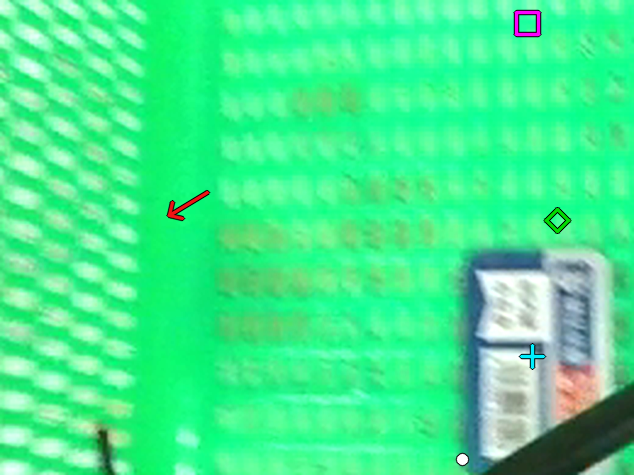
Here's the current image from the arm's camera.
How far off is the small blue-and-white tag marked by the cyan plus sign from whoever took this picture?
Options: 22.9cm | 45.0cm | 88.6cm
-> 22.9cm
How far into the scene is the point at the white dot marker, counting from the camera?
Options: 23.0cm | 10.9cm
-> 23.0cm
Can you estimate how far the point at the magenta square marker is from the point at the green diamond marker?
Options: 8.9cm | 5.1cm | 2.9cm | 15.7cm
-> 5.1cm
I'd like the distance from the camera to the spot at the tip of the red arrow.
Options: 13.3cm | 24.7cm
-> 24.7cm
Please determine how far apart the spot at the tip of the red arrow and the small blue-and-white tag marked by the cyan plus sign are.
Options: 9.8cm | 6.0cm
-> 9.8cm
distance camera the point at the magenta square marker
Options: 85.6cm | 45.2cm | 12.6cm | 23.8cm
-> 23.8cm
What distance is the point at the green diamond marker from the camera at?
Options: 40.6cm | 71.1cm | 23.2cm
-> 23.2cm
